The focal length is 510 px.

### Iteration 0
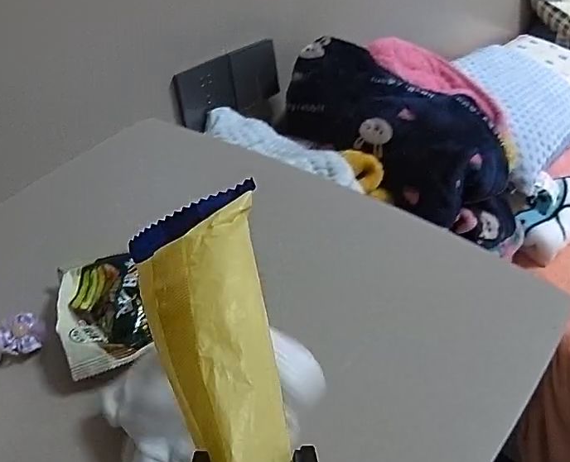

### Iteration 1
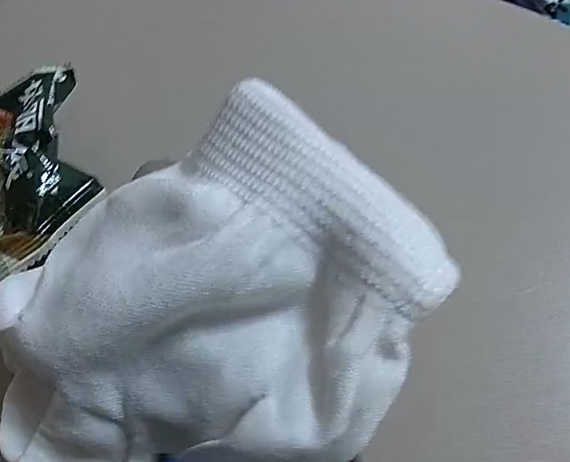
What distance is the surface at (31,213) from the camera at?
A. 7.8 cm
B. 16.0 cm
B
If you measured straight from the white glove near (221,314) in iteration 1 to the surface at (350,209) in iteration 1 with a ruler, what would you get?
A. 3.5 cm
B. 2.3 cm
A
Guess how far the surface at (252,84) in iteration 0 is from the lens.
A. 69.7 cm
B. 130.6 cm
A
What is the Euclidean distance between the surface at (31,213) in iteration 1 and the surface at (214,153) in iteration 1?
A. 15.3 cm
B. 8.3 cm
B
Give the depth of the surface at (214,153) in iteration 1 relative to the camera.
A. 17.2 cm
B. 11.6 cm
B
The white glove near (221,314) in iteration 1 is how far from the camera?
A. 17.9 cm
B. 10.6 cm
B
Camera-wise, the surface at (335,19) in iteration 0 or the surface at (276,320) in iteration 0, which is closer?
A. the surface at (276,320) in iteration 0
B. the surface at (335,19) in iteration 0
A
